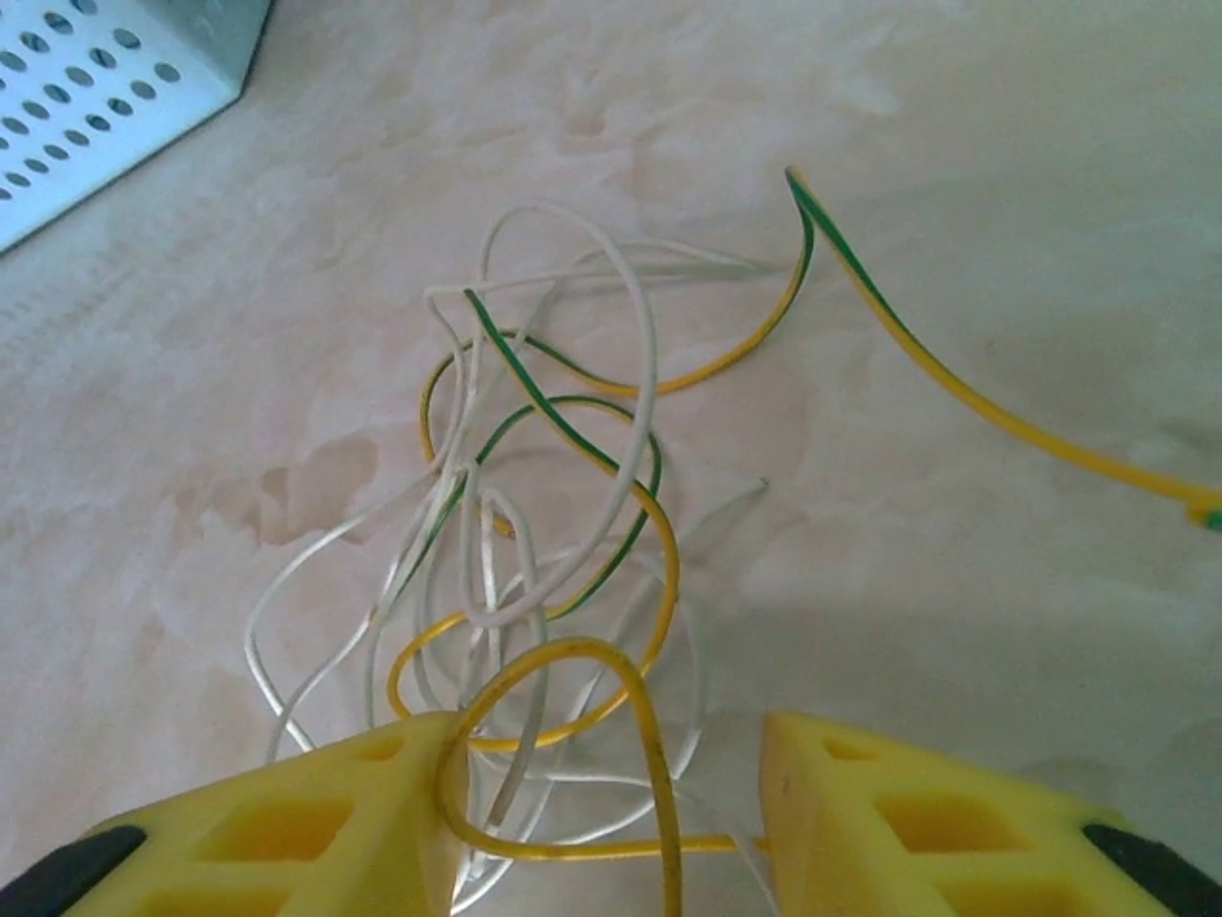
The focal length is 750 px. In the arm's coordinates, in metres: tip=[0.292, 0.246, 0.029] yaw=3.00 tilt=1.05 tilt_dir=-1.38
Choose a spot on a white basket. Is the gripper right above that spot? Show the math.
White basket: at (104, 77)
Going straight down, the gripper lands at: (679, 767)
Gap right in the image ~ -0.208 m
Gap up in the image ~ 0.258 m
Image right, in the arm's axes = (cos(yaw), sin(yaw)) = (cos(3.00), sin(3.00)) = (-0.990, 0.141)
Image up, in the arm's axes = (-sin(yaw), cos(yaw)) = (-0.141, -0.990)
Move = gap right * image right + gap up * image up = -0.208 * (-0.990, 0.141) + 0.258 * (-0.141, -0.990) = (0.170, -0.285) m
Target = tip + move = (0.292, 0.246) + (0.170, -0.285) = (0.462, -0.039) m
Distance to move = sqrt(0.170**2 + (-0.285)**2) = 0.332 m
Lined up (within 0.02 m)? 0.332 >= 0.02, so no
